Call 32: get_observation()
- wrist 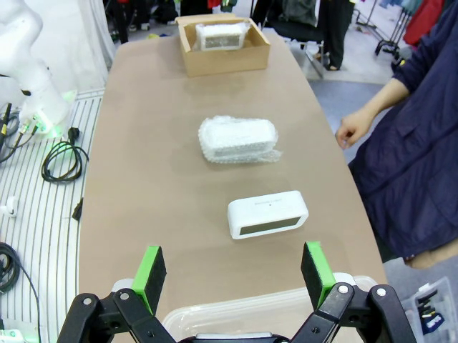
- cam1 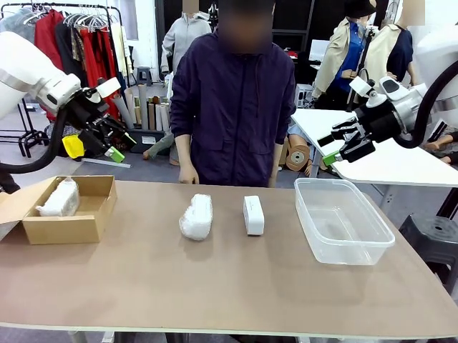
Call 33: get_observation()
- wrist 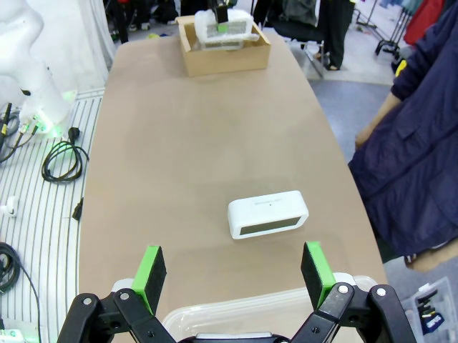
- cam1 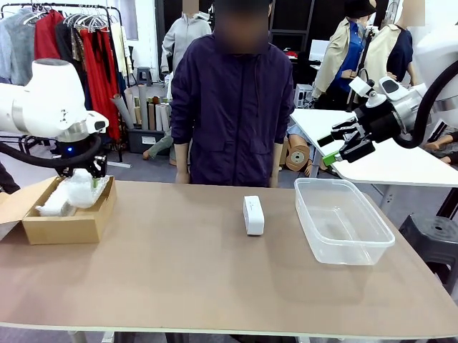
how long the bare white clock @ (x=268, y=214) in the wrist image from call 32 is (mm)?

around 136 mm

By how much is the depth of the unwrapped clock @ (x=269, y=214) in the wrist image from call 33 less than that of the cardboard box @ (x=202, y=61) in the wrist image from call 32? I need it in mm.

248 mm

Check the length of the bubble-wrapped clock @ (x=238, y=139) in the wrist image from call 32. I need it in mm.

around 154 mm

